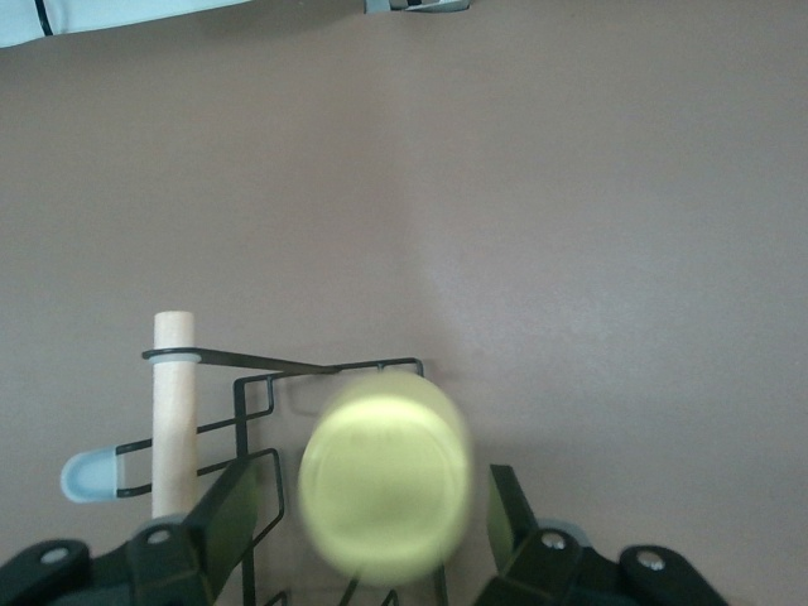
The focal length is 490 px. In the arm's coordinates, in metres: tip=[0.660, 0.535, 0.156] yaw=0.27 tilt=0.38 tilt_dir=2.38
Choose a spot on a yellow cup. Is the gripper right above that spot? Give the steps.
Yellow cup: at (383, 480)
Spot straight below the gripper: (374, 482)
Error right in the picture ≈ 0.003 m
Error up in the picture ≈ 0.001 m
Picture right, in the arm's axes = (cos(yaw), sin(yaw)) = (cos(0.27), sin(0.27)) = (0.964, 0.267)
Picture up, in the arm's axes = (-sin(yaw), cos(yaw)) = (-0.267, 0.964)
Move = error right × picture right + error up × picture up = 0.003 × (0.964, 0.267) + 0.001 × (-0.267, 0.964) = (0.003, 0.002) m
Target = tip + move = (0.660, 0.535) + (0.003, 0.002) = (0.663, 0.537) m
Distance to move = √(0.003² + 0.002²) = 0.004 m
Lined up (within 0.02 m)? 0.004 < 0.02, so yes
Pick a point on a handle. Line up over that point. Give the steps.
Handle: at (172, 403)
Spot straight below the gripper: (374, 482)
Error right in the picture ≈ -0.065 m
Error up in the picture ≈ 0.027 m
Picture right, in the arm's axes = (cos(yaw), sin(yaw)) = (cos(0.27), sin(0.27)) = (0.964, 0.267)
Picture up, in the arm's axes = (-sin(yaw), cos(yaw)) = (-0.267, 0.964)
Move = error right × picture right + error up × picture up = -0.065 × (0.964, 0.267) + 0.027 × (-0.267, 0.964) = (-0.070, 0.009) m
Target = tip + move = (0.660, 0.535) + (-0.070, 0.009) = (0.590, 0.544) m
Distance to move = √((-0.070)² + 0.009²) = 0.071 m
Lined up to begin with (within 0.02 m)? 0.071 ≥ 0.02, so no
